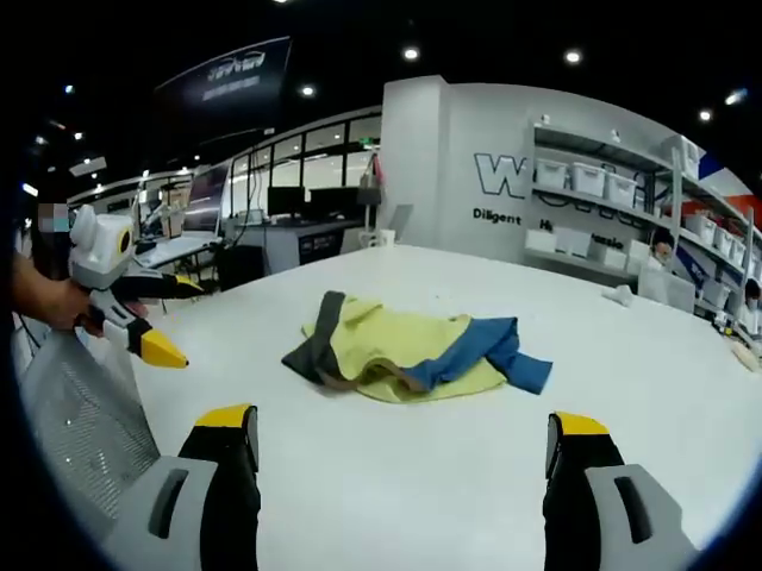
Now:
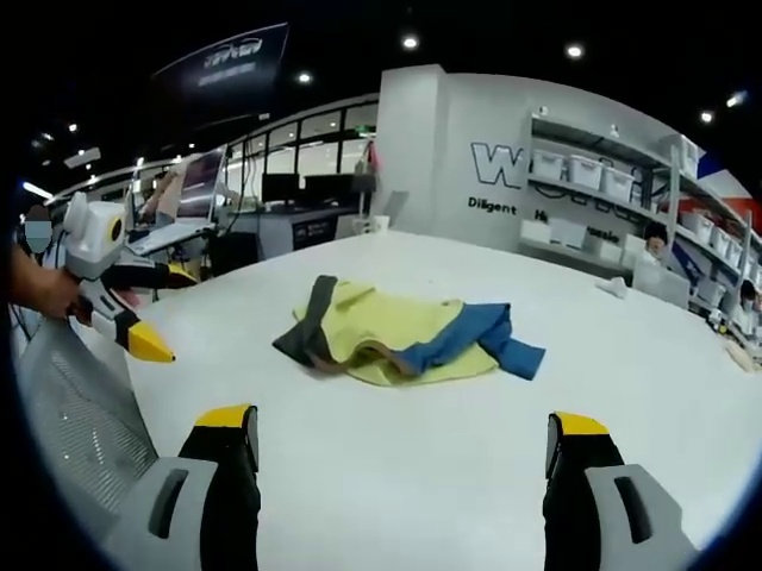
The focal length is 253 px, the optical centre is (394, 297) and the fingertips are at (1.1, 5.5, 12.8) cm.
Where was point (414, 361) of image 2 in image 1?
[423, 378]
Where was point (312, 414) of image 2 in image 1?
[322, 431]
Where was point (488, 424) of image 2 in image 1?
[496, 438]
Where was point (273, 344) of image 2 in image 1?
[282, 361]
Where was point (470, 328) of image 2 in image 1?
[478, 344]
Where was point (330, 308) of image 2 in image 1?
[339, 326]
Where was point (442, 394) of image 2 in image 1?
[450, 410]
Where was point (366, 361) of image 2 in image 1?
[375, 378]
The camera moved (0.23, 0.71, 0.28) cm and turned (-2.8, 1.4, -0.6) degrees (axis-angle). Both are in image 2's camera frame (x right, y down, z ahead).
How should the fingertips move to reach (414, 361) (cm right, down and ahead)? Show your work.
In image 1: (423, 378)
Lens distortion: small
Without the rotation = (423, 378) rotated by (2.8, -1.4, 0.6) degrees = (416, 365)
Parallax in y = 365 - 361 = 4 px, too small to triangulate
Estimated depth ≈ 29.3 cm
Right of the camera ≈ 2.4 cm
Down from the camera ≈ 7.7 cm
Offset = (right, down, depth) - fingertips = (2.4, 7.7, 29.3) - (1.1, 5.5, 12.8) = (1.3, 2.2, 16.5) cm
Would the fingertips close on that exact spot? no
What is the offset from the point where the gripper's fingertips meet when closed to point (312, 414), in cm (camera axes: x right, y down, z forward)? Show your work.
In image 1: (322, 431)
Lens distortion: too large to triangulate
Estimated depth ≈ 22.2 cm
Right of the camera ≈ -8.2 cm
Down from the camera ≈ 11.7 cm
Offset = (right, down, depth) - fingertips = (-8.2, 11.7, 22.2) - (1.1, 5.5, 12.8) = (-9.3, 6.2, 9.4) cm
Would the fingertips close on that exact spot? no
